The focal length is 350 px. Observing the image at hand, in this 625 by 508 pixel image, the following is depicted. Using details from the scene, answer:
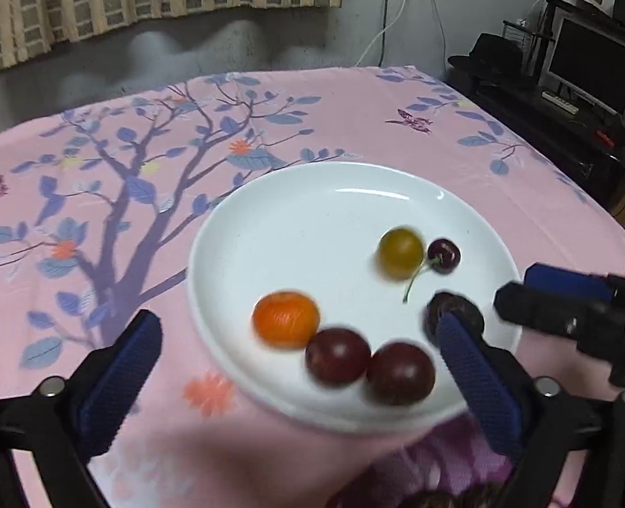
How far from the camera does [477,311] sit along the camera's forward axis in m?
0.23

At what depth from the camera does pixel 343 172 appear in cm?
33.9

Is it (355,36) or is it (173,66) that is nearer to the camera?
(173,66)

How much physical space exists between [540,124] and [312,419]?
1.12 m

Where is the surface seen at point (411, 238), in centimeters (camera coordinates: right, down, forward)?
(7.4, -1.1, 25.4)

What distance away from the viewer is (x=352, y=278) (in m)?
0.28

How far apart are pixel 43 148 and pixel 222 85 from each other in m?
0.30

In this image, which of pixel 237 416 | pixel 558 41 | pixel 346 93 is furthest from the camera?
pixel 558 41

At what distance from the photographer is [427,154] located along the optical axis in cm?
41.8

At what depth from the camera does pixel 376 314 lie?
255mm

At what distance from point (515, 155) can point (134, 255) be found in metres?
0.48

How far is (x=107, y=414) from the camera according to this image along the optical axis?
72 millimetres

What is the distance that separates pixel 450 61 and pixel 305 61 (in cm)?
54.7

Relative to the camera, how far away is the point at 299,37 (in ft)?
3.02

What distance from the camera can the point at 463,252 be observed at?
295 mm

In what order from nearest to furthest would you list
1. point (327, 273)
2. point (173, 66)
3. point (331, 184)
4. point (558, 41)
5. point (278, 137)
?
point (327, 273), point (331, 184), point (278, 137), point (173, 66), point (558, 41)

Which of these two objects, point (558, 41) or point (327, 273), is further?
point (558, 41)

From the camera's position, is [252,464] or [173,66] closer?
[252,464]

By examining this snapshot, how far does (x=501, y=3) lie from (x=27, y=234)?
1.65 m

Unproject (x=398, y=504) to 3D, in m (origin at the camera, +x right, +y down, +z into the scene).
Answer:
(0.052, 0.151, 0.165)

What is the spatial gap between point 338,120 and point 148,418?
42.8cm

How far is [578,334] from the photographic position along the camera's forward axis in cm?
10.7

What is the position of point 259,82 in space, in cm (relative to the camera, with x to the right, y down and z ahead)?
(-8.9, -29.0, 53.7)
